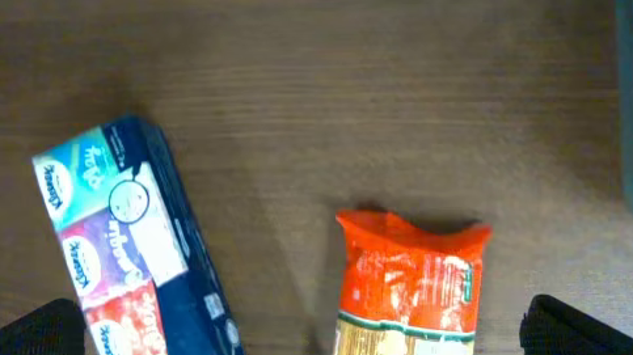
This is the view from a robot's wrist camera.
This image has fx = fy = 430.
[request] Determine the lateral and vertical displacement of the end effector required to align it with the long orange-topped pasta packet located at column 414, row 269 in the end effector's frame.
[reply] right by 59 millimeters and down by 91 millimeters
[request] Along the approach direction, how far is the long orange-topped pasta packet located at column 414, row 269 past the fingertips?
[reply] 130 millimeters
